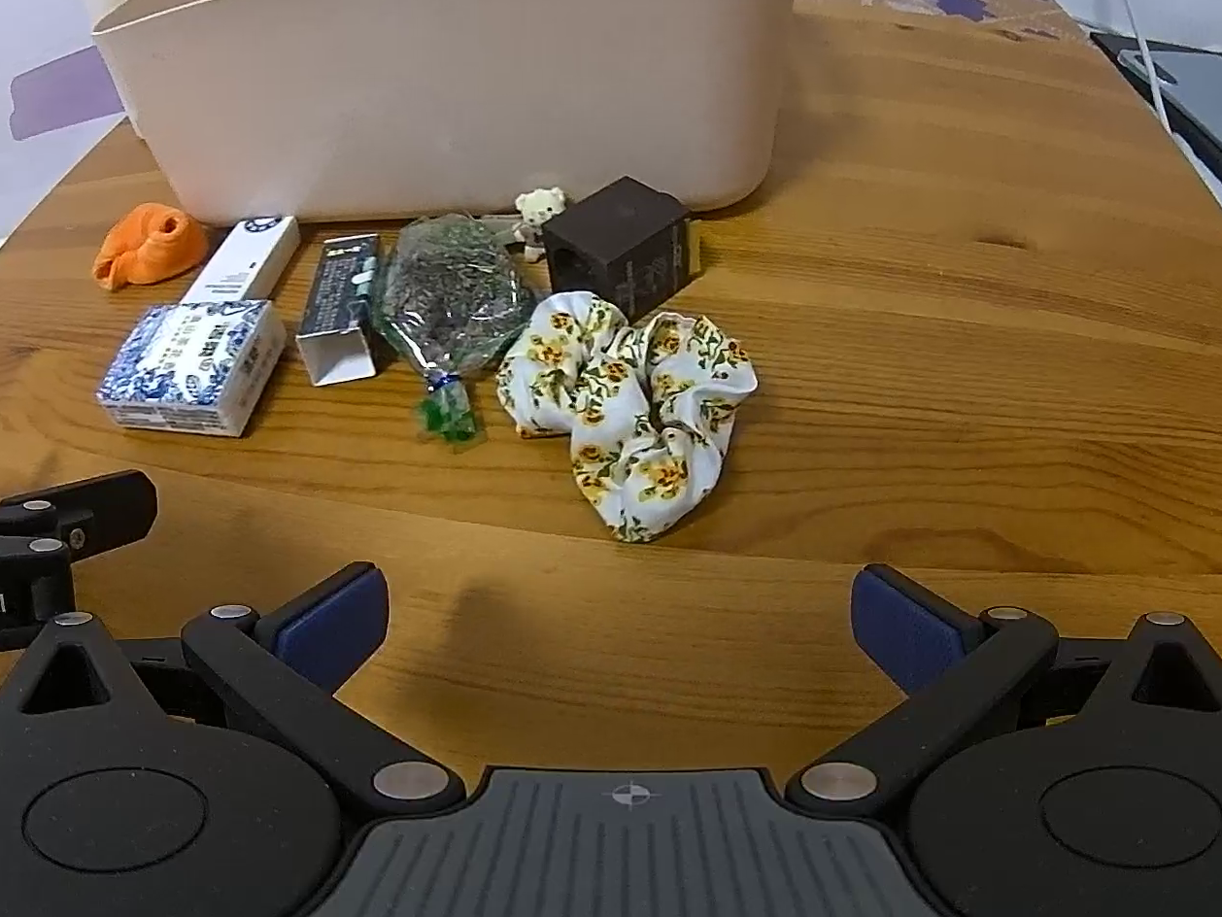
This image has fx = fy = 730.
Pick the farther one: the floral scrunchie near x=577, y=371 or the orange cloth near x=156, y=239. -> The orange cloth
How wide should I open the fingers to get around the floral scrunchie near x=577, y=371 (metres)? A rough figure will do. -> 0.05m
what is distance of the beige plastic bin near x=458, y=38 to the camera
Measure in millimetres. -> 209mm
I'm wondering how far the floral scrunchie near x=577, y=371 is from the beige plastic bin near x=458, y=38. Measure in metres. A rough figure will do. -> 0.12m
